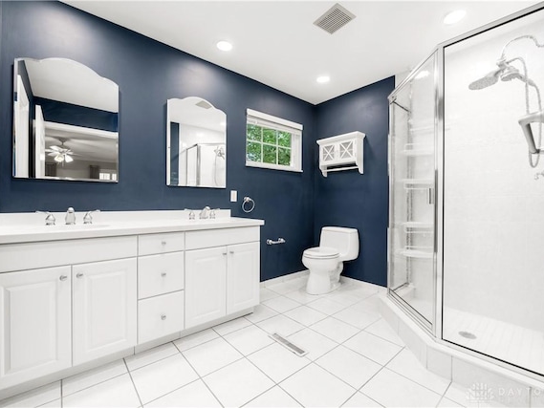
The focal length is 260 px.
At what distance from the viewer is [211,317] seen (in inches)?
78.8

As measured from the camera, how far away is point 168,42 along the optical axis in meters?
2.30

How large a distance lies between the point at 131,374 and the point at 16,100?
1912 mm

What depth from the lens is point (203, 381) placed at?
57.8 inches

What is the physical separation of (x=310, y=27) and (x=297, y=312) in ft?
8.18

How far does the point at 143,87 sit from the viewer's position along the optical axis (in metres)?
2.20

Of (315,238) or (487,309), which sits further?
(315,238)

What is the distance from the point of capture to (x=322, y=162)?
341cm

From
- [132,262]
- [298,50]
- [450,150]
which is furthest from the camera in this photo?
[298,50]

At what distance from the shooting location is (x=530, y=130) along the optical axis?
39.1 inches

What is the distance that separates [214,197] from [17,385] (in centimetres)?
185

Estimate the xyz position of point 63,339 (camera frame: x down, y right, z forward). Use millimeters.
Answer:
(743, -1143, 1381)

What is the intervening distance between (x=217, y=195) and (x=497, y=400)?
8.09 ft

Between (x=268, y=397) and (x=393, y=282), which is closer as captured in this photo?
(x=268, y=397)

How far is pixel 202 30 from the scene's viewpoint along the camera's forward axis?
7.03ft

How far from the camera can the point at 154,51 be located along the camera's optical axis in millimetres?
2261

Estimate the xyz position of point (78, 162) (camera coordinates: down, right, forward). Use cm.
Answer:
(-31, -146, 190)

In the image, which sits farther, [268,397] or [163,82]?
[163,82]

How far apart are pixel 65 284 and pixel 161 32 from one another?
206cm

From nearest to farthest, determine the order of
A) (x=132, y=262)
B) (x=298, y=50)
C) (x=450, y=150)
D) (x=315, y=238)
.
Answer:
(x=132, y=262) < (x=450, y=150) < (x=298, y=50) < (x=315, y=238)

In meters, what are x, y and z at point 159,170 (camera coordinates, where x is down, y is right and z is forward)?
(-0.30, -1.02, 2.29)

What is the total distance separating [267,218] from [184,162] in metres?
1.20

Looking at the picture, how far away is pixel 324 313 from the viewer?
2.40 meters
